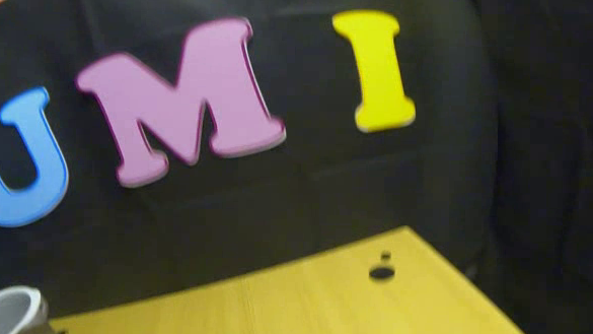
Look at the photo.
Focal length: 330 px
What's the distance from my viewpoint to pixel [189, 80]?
Approx. 35.2 cm
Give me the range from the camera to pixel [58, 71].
Approx. 29.8 cm
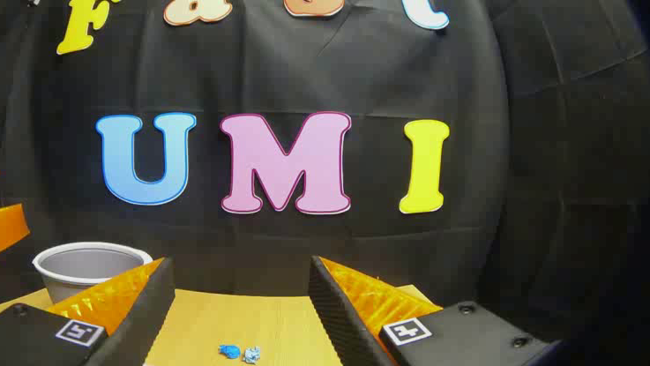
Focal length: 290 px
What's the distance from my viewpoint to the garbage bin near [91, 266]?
Approx. 46.0 cm
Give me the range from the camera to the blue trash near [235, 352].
Approx. 42.8 cm
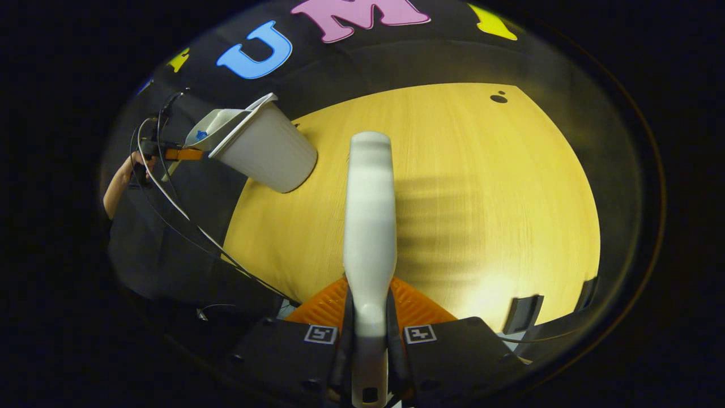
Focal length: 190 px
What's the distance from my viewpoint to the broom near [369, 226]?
Approx. 10.5 cm
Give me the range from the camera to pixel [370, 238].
Approx. 10.4 cm
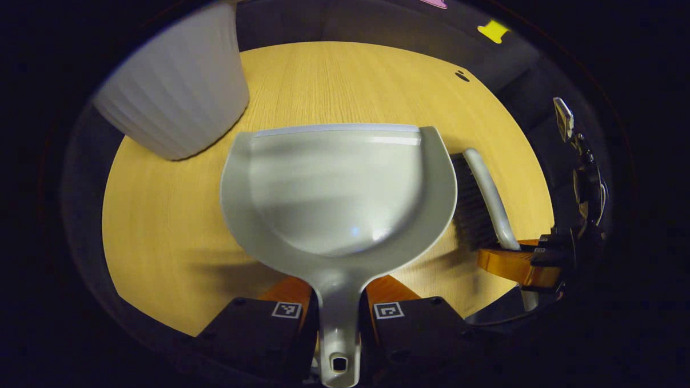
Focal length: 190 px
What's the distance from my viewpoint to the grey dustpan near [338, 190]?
Approx. 14.5 cm
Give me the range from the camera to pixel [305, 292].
Approx. 8.9 cm
